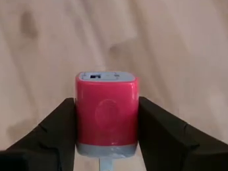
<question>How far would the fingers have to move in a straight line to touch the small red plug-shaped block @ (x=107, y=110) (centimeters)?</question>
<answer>1.9</answer>
